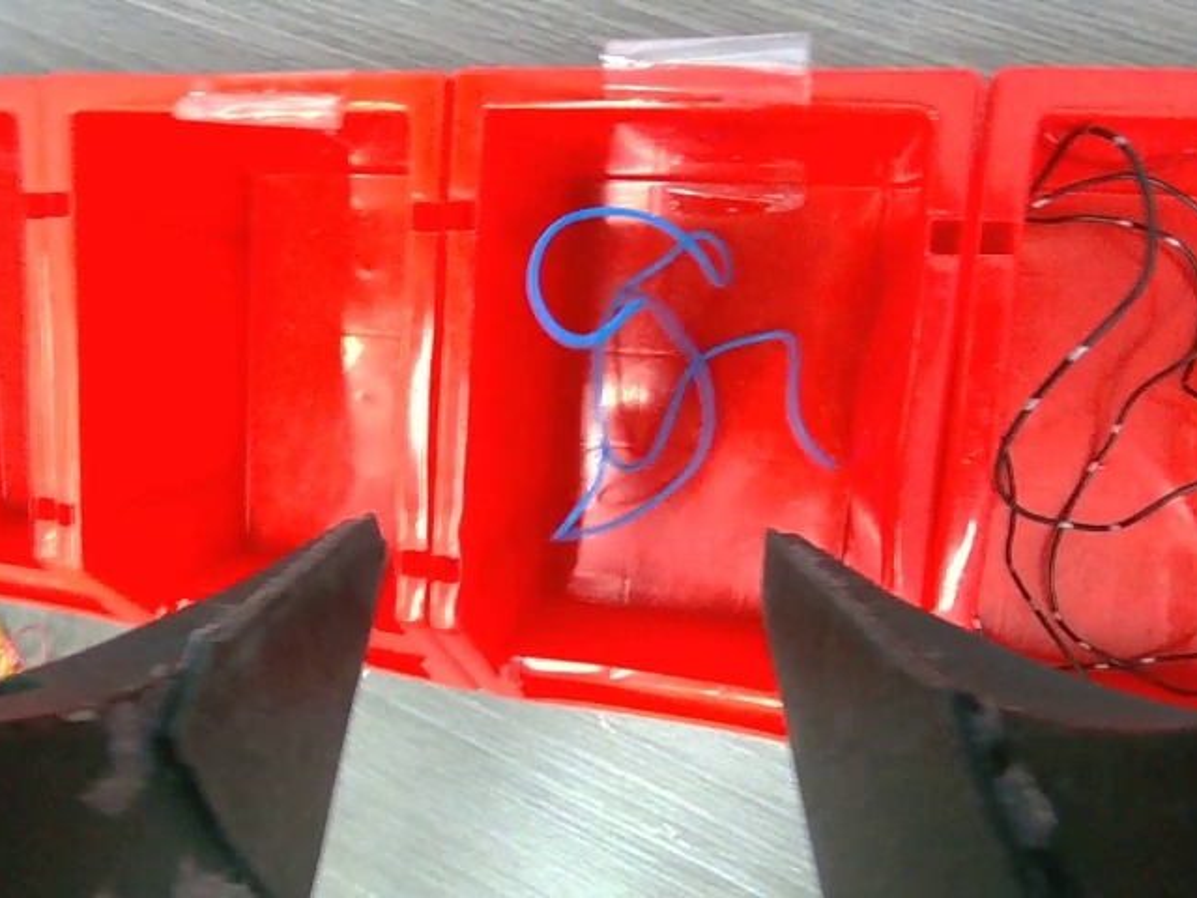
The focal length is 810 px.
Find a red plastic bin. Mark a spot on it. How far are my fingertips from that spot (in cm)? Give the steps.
Where the fingertips would meet: pixel (567, 543), depth ≈ 14.9 cm
Red plastic bin: pixel (610, 618), depth ≈ 27.4 cm
Ahead = object depth − fingertip depth = 27.4 − 14.9 = 12.5 cm
Right of the fingertips ≈ 1.2 cm
Down from the fingertips ≈ 4.0 cm
Total distance = √(ahead² + right² + down²) = √(12.5² + 1.2² + 4.0²) = 13.2 cm
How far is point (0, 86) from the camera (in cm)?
22.2
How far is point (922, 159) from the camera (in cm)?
17.6
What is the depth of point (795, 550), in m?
0.129
